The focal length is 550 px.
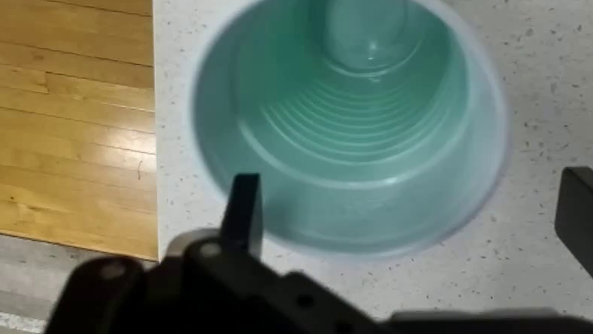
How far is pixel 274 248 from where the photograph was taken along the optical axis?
32.4 cm

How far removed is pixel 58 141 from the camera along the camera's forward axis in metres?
1.300

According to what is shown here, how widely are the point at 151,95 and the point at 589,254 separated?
1.151 m

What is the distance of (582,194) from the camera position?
14.5 centimetres

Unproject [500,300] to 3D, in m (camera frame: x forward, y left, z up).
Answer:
(0.316, -0.115, -0.075)

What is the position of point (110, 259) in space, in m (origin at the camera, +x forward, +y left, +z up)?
(0.111, 0.037, -0.018)

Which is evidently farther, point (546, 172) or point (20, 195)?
point (20, 195)

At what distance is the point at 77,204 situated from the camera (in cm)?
138.4

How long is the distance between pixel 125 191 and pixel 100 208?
0.298ft

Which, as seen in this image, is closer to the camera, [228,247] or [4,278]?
[228,247]

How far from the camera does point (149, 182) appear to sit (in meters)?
1.327

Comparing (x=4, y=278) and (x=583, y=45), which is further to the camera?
(x=4, y=278)

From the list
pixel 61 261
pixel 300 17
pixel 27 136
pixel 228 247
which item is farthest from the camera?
pixel 61 261

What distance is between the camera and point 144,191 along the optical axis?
1.342 meters

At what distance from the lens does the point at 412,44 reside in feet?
0.784

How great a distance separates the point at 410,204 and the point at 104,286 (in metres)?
0.107

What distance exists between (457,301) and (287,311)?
256 mm

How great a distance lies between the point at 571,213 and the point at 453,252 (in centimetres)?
15.8

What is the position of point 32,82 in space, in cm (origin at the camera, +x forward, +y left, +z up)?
(123.2, 58.4, 18.9)

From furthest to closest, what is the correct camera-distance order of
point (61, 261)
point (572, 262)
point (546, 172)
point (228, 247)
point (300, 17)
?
point (61, 261)
point (572, 262)
point (546, 172)
point (300, 17)
point (228, 247)

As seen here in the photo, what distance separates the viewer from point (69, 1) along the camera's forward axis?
44.41 inches

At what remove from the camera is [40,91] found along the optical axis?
1.241m

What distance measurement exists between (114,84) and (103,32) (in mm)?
115
